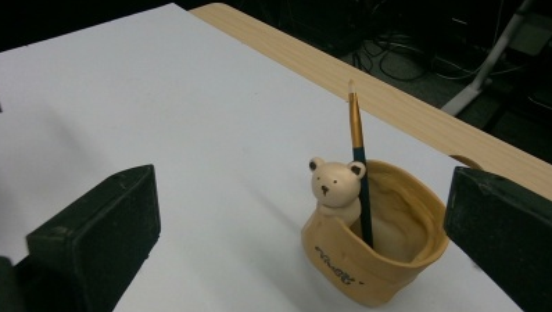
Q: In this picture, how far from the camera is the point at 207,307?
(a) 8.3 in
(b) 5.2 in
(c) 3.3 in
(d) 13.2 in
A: (a) 8.3 in
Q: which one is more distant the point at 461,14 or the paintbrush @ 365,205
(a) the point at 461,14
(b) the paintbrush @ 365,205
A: (a) the point at 461,14
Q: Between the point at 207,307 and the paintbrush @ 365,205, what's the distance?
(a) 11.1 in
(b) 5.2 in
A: (b) 5.2 in
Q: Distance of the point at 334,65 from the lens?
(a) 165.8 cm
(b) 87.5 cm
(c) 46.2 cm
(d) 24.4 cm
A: (c) 46.2 cm
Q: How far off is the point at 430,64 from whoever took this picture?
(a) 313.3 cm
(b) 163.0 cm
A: (b) 163.0 cm
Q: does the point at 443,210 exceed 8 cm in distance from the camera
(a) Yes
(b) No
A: (a) Yes
